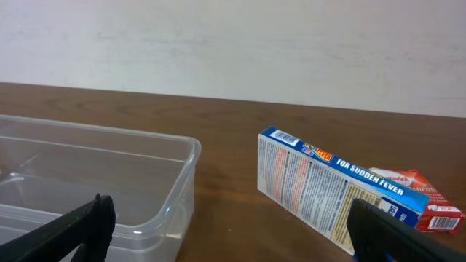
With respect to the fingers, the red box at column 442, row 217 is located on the right.
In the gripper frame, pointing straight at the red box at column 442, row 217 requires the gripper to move down.
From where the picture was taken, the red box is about 274 millimetres away.
